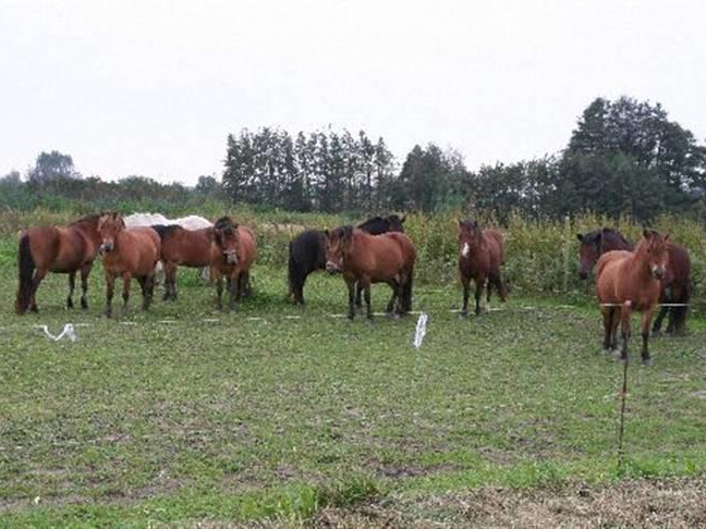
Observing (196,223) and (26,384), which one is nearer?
(26,384)

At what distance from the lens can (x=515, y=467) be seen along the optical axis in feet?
20.4

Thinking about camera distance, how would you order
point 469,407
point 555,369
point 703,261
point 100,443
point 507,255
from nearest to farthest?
1. point 100,443
2. point 469,407
3. point 555,369
4. point 703,261
5. point 507,255

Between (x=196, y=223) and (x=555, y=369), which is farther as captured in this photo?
(x=196, y=223)

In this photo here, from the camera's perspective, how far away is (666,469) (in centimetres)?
590

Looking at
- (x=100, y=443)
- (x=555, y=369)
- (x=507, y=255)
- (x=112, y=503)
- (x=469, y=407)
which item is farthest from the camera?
(x=507, y=255)

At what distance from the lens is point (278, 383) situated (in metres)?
9.14

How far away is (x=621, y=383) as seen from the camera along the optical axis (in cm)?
958

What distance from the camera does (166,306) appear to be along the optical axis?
15534mm

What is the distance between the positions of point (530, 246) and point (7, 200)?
23822 millimetres

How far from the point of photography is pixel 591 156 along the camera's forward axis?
38.9 meters

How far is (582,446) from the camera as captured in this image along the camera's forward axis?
7.02m

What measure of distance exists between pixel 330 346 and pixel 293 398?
322cm

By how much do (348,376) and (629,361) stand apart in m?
3.76

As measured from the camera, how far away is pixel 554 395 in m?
8.91

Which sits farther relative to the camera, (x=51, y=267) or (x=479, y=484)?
(x=51, y=267)

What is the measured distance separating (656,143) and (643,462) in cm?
4197

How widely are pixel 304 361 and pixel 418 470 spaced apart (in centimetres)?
427

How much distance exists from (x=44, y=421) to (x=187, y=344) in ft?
14.0

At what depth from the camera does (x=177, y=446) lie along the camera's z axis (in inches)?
260

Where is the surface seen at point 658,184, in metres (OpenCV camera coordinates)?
(12.94, -3.39, 38.72)

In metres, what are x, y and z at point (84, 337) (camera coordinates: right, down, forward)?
(-3.45, 0.95, 11.65)

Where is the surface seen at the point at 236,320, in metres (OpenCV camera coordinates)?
(-1.78, 0.86, 13.97)
